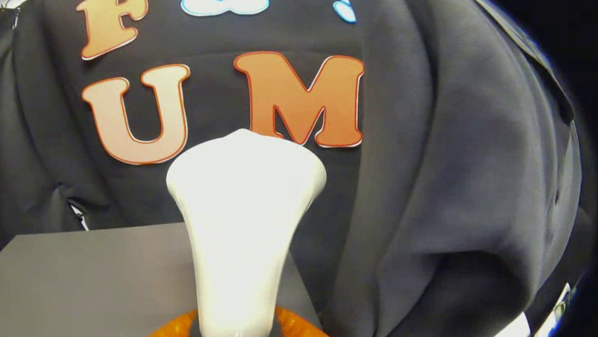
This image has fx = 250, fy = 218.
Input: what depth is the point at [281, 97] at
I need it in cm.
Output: About 66.6 cm from the camera.
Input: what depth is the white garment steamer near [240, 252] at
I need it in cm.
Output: 11.8 cm from the camera.
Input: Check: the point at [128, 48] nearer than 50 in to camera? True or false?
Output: true
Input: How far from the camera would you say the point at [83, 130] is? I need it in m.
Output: Somewhere near 0.575 m.
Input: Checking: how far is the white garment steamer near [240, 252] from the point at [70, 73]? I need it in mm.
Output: Estimated: 851 mm.
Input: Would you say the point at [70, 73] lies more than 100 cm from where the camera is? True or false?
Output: false
